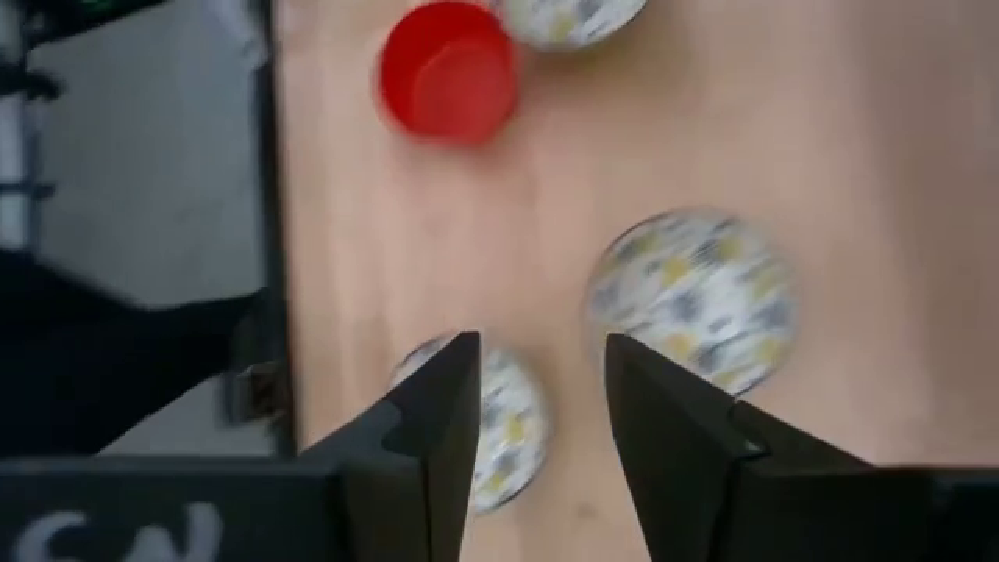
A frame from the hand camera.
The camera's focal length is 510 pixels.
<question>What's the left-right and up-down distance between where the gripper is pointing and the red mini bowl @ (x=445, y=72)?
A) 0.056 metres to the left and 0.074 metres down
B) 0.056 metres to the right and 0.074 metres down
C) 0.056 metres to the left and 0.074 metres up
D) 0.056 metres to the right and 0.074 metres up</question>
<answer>C)</answer>
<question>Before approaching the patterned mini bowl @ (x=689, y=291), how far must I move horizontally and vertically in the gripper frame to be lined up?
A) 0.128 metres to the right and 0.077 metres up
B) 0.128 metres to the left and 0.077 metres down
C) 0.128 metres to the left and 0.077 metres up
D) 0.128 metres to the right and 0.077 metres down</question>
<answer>D)</answer>
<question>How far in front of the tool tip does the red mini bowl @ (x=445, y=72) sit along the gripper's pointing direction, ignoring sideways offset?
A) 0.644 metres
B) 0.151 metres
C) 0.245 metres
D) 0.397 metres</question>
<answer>D)</answer>
